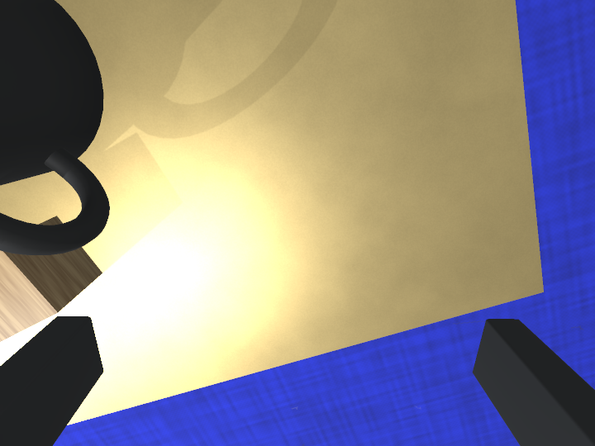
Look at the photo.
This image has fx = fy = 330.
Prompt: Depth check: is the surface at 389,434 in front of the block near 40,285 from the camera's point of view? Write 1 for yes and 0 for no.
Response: 0

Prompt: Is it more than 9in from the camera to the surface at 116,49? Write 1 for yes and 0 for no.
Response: 0

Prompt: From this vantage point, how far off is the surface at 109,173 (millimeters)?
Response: Approximately 165mm.

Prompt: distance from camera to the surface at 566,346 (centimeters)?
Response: Approximately 20.5cm.

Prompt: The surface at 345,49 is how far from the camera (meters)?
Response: Approximately 0.149m.

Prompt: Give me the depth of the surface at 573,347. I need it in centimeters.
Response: Approximately 20.5cm.

